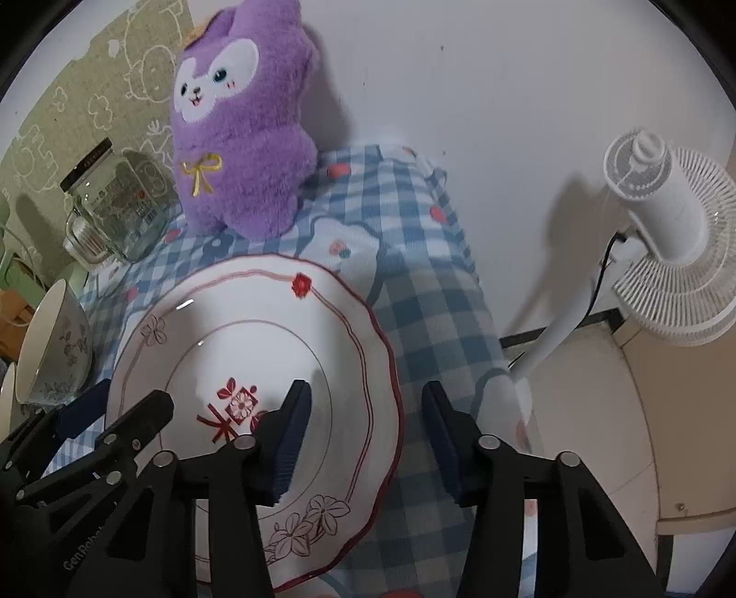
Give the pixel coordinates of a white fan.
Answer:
(667, 239)

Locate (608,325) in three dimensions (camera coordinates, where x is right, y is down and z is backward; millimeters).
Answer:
(998, 36, -843)

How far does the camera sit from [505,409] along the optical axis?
0.120m

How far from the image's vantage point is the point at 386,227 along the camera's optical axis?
19.3 cm

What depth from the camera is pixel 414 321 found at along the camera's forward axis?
14.8 centimetres

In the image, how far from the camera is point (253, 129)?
0.491 ft

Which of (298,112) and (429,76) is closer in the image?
(298,112)

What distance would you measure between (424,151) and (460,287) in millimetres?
225

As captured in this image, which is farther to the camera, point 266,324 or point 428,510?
point 266,324

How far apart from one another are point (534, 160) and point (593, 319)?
848mm

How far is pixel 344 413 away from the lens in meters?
0.118

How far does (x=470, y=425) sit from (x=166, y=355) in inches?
6.87

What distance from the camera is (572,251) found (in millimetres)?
478

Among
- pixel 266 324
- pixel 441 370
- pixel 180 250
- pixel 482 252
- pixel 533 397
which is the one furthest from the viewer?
pixel 533 397

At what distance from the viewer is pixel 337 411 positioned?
12.3 cm

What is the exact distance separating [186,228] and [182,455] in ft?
0.747

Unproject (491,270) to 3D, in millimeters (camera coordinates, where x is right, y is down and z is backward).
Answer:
(245, -90, -506)

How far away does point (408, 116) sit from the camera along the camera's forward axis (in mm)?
252
